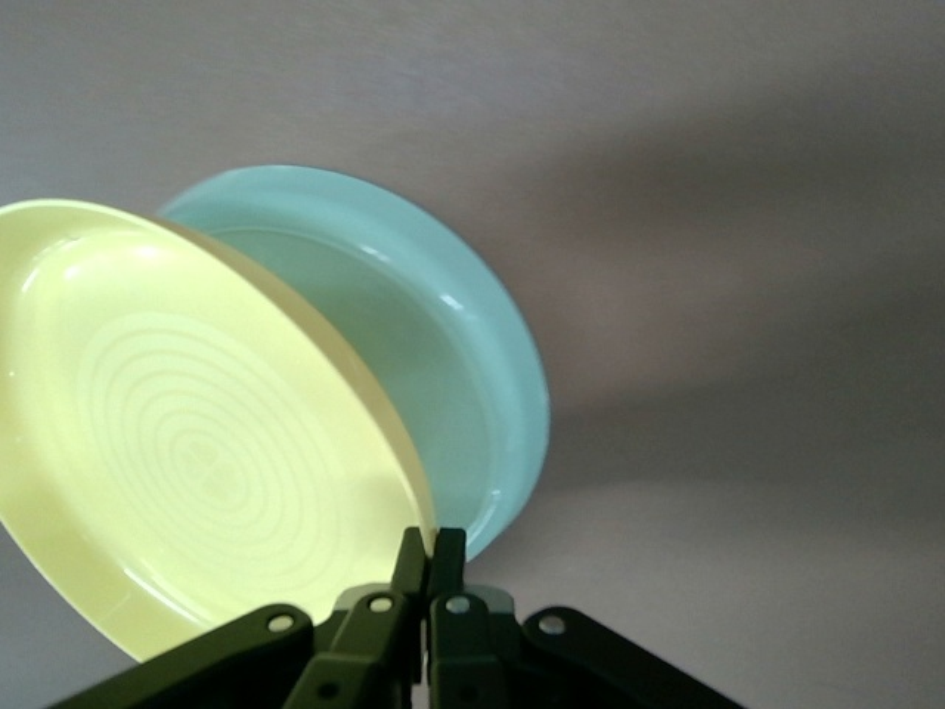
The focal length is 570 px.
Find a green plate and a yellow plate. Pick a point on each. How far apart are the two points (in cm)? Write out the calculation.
Green plate: pixel (445, 371), depth ~ 19.3 cm
Yellow plate: pixel (179, 445), depth ~ 18.5 cm
Offset across the image ~ 9.0 cm
Depth offset = 19.3 - 18.5 = 0.8 cm
Total distance = sqrt(offset across the image**2 + depth offset**2) = sqrt(9.0**2 + 0.8**2) = 9.0 cm
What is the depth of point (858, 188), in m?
0.154
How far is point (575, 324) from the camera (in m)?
0.187
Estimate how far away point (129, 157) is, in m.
0.195
